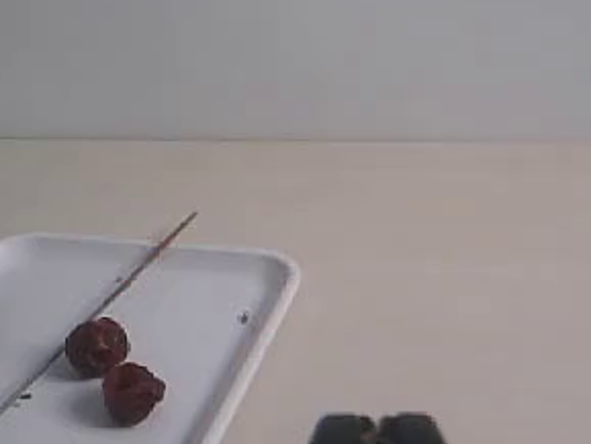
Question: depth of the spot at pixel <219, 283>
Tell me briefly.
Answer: It's about 21.5 inches away.

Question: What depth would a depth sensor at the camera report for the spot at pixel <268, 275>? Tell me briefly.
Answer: Its depth is about 21.6 inches.

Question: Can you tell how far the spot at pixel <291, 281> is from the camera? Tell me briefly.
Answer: 21.1 inches from the camera.

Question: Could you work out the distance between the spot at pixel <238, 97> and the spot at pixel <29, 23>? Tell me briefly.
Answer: 5.6 inches or so.

